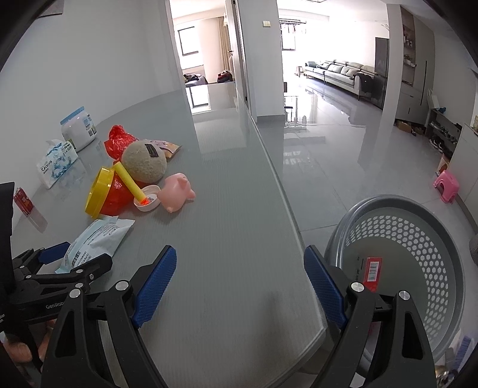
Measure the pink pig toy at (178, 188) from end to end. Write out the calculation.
True size ≈ 4.0 cm
Endpoints: (161, 202), (189, 181)
Size in pixels = √((189 - 161)² + (202 - 181)²) = 35 px
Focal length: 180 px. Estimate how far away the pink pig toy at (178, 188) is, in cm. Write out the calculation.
Depth = focal length × true size / size in pixels = 180 × 4.0 / 35 = 20.6 cm
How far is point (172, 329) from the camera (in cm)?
11.9
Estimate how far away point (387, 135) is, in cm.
186.5
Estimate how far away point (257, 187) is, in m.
0.225
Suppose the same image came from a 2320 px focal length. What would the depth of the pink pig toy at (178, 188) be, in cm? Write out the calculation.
Depth = focal length × true size / size in pixels = 2320 × 4.0 / 35 = 265.1 cm
